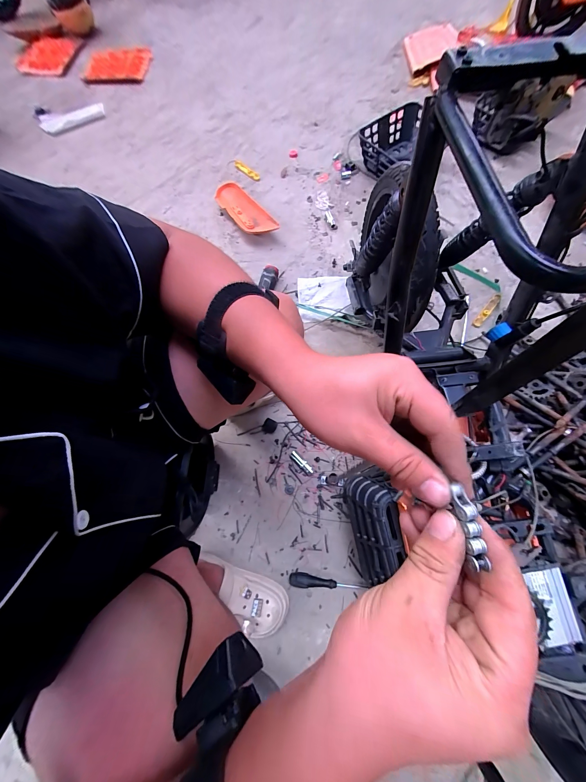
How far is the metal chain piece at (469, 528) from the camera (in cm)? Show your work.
Endpoints: (457, 483), (481, 571)
Physical size ≈ 5.0 cm
Size in the image = √((481 - 457)² + (571 - 483)²) = 91 px
Focal length ≈ 270 px
Depth = focal length × physical size / size in the image = 270 × 5.0 / 91 = 14.8 cm
